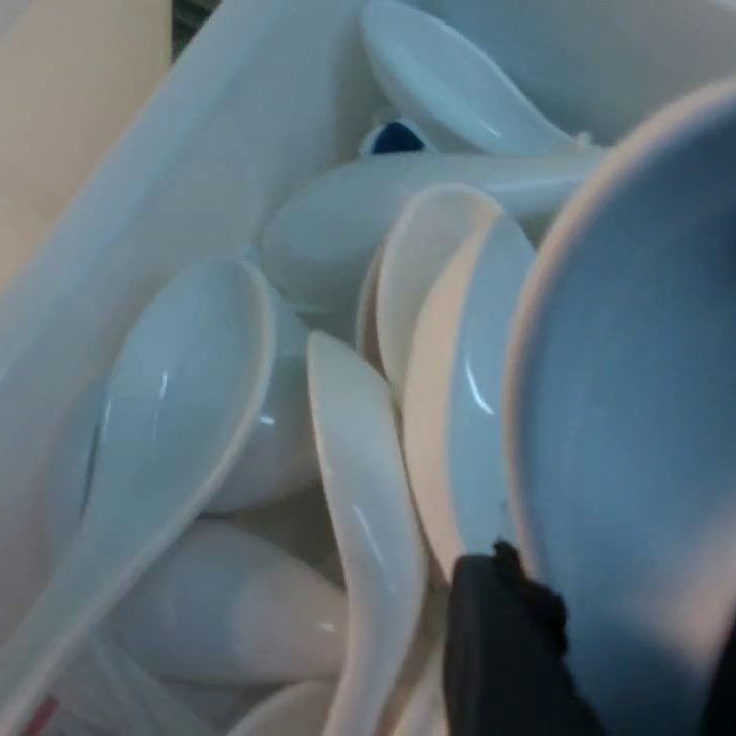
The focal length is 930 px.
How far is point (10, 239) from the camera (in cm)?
33.4
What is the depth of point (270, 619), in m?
0.220
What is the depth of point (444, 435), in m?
0.203
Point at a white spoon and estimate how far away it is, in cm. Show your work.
Pixel: (448, 88)
Endpoints: (434, 128), (489, 58)
Size in the image = √((489 - 434)² + (128 - 58)²) = 89 px
Real size ≈ 2.7 cm
Depth = focal length × real size / size in the image = 930 × 2.7 / 89 = 28.2 cm
